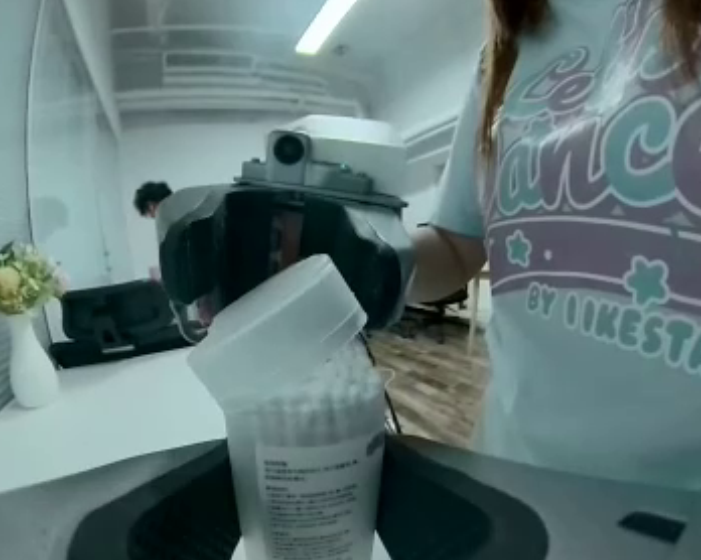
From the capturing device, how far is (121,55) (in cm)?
208.7

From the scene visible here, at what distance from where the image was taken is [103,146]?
5.876ft

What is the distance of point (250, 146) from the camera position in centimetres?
326.7

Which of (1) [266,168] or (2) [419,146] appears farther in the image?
(2) [419,146]

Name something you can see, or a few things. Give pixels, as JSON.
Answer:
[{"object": "lid", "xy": [276, 327]}]

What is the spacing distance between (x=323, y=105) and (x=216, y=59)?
135.4 centimetres

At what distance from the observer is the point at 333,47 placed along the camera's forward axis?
2881mm

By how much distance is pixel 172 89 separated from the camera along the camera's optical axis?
2.419 m

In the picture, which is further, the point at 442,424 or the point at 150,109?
the point at 150,109

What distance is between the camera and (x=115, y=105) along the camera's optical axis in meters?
2.168

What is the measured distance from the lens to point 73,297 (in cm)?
58.4

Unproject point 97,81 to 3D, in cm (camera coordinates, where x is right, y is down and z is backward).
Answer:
(-169.9, -143.2, -146.3)

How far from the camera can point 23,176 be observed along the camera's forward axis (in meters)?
0.599

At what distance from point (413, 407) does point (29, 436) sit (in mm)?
1853

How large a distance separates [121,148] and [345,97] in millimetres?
2670

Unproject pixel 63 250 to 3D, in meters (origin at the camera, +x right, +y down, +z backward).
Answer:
(-1.137, -0.128, -0.894)

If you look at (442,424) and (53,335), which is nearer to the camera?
(53,335)

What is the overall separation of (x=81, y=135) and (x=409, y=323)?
343.9 centimetres
